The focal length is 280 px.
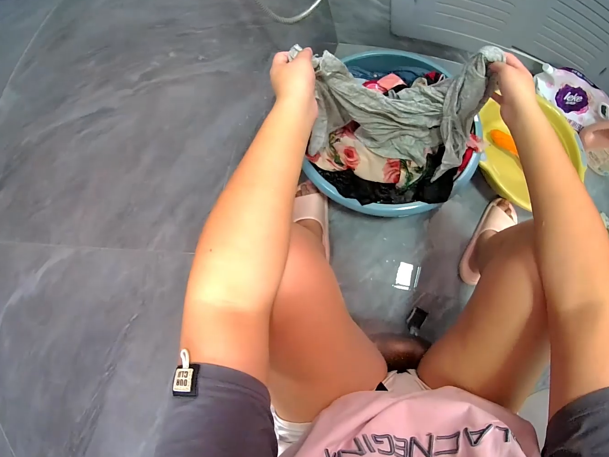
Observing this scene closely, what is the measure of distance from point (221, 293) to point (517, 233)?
36.6 centimetres

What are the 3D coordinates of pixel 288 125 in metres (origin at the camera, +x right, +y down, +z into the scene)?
(-0.019, -0.113, 0.293)

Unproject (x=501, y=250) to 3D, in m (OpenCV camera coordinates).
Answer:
(0.271, 0.027, 0.317)

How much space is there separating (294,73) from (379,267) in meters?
0.596

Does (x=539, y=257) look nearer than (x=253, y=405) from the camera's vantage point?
No

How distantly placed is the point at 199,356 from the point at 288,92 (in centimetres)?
28.6

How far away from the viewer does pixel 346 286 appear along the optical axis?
0.798m

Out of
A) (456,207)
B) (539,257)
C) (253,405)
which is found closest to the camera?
(253,405)

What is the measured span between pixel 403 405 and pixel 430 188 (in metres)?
0.449

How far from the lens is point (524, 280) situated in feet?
0.798

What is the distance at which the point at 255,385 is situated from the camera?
0.705ft

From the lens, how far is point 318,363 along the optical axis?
1.092ft

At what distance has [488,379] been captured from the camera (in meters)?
0.282

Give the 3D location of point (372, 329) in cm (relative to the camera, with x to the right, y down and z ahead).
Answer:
(18.1, 27.5, 71.3)

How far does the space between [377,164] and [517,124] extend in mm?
330

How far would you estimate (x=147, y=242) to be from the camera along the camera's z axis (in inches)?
13.02

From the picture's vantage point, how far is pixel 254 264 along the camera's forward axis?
249 mm

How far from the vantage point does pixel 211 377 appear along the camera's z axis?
0.193m

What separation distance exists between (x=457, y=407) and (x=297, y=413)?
0.241m

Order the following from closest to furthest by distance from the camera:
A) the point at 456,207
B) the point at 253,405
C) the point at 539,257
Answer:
the point at 253,405
the point at 539,257
the point at 456,207

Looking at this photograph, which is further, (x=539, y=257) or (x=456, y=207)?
(x=456, y=207)

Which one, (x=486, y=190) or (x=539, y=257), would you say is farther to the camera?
(x=486, y=190)

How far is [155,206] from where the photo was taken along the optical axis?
33.7 centimetres
